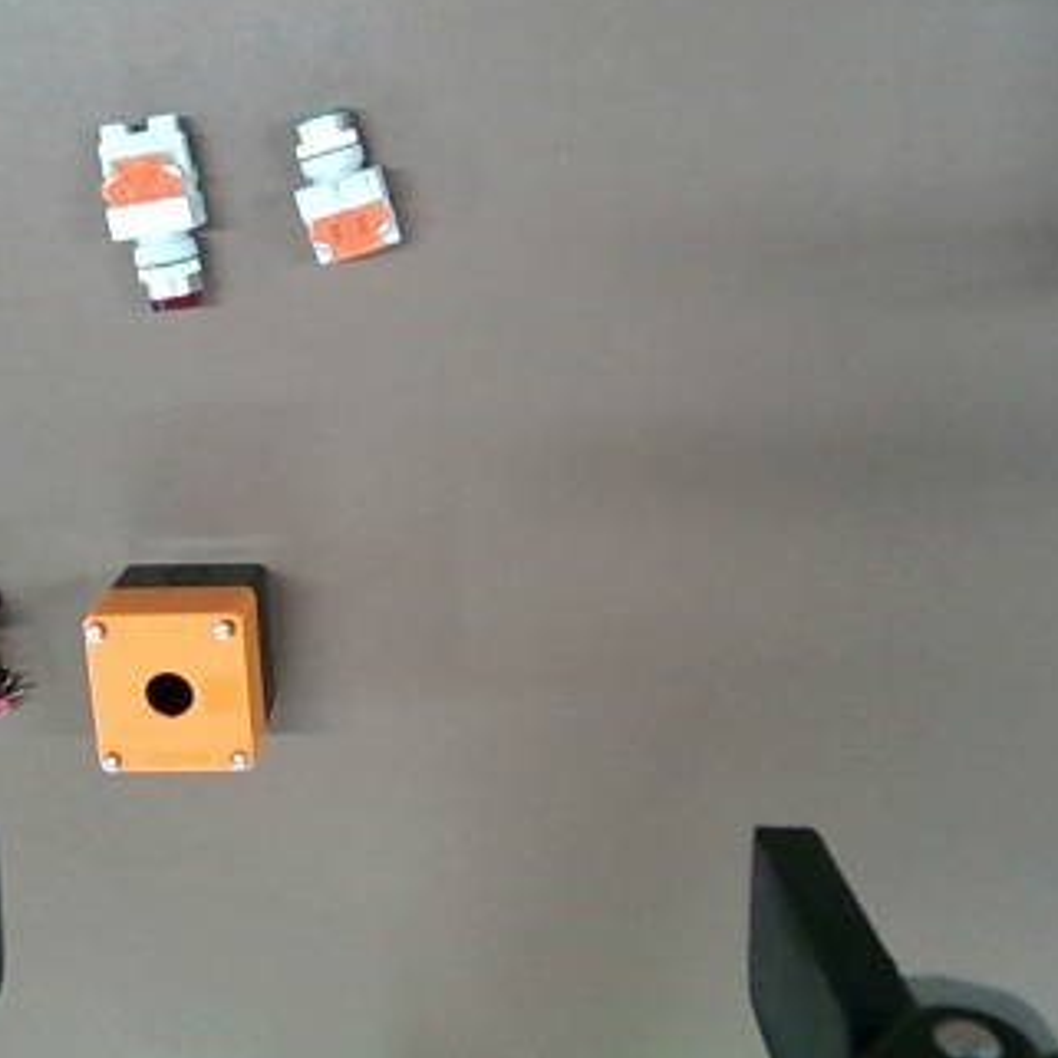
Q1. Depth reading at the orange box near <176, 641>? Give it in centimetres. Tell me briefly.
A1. 56.6 centimeters.

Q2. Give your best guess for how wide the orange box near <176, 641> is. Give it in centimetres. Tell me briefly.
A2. 7.9 centimeters

